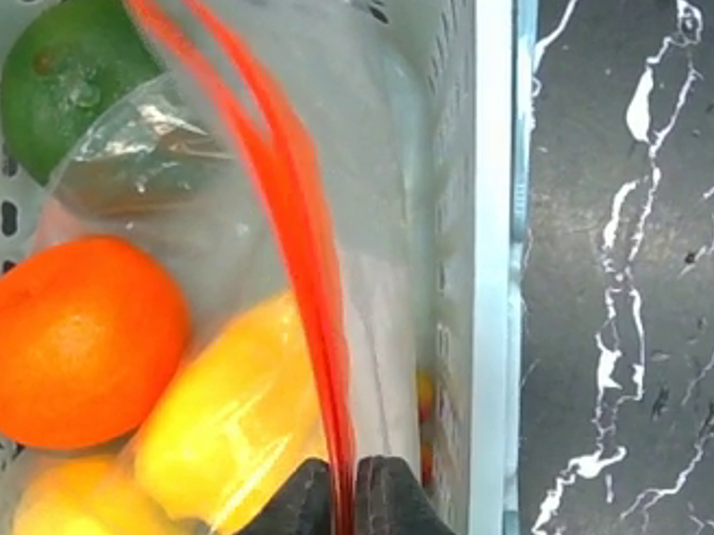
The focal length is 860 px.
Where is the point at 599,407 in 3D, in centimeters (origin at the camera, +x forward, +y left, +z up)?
(33.0, -9.6, -5.5)

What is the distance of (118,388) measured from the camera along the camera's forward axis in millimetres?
277

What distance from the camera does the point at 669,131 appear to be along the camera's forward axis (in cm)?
33.0

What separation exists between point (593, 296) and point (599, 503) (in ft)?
0.270

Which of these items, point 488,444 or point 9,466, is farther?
point 9,466

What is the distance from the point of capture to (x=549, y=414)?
332mm

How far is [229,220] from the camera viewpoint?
305mm

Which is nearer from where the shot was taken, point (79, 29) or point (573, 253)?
point (79, 29)

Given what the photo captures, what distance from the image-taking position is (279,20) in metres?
0.299

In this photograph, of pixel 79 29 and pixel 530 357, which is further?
pixel 530 357

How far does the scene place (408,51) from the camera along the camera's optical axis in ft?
1.047

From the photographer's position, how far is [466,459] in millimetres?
172

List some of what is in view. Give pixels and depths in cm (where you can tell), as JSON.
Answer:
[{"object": "zipper strip", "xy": [266, 129]}, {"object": "orange fruit", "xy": [72, 340], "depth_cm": 27.3}]

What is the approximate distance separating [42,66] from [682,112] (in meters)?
0.232

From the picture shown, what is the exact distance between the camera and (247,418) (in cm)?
26.8

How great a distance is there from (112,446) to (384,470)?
196 mm

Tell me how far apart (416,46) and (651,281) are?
0.126m

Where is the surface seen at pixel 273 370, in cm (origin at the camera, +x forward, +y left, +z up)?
(27.0, 2.6, -3.3)
